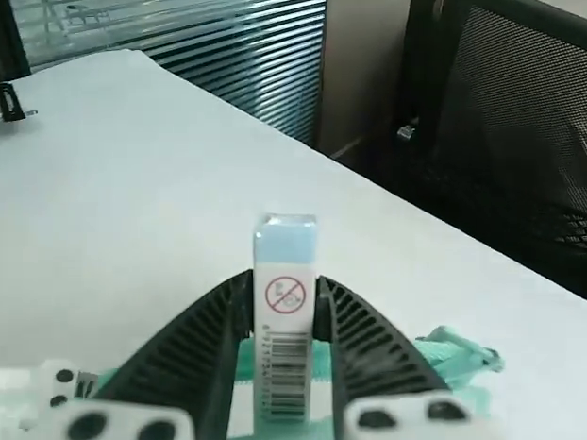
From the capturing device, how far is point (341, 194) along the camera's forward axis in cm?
50.8

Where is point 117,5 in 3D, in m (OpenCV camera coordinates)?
(-0.293, -0.358, 0.718)

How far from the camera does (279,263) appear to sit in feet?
0.419

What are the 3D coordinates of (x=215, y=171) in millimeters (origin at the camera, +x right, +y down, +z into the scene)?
(-93, -58, 511)

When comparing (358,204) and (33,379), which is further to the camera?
(358,204)

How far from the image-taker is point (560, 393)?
0.363 meters

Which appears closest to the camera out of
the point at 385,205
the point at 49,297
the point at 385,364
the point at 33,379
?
the point at 385,364

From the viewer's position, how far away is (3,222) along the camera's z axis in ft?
1.366

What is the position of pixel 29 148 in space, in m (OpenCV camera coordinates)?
(-0.302, -0.082, 0.496)

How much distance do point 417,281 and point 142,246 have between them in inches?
10.78

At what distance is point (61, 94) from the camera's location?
58.2cm

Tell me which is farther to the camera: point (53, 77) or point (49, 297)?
point (53, 77)

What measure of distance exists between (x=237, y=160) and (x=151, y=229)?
147 millimetres

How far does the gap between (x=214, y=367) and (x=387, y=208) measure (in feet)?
1.412

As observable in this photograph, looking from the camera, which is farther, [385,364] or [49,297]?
[49,297]

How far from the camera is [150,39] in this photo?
80.2 centimetres

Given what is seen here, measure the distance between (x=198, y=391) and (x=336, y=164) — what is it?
482mm

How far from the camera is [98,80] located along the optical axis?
62.0 centimetres

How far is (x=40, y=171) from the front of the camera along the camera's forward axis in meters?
0.473

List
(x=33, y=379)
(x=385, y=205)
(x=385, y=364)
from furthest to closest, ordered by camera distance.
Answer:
(x=385, y=205)
(x=33, y=379)
(x=385, y=364)

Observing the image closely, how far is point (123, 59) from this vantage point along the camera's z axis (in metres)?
0.675

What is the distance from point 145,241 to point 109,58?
15.57 inches

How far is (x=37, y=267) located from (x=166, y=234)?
4.46 inches
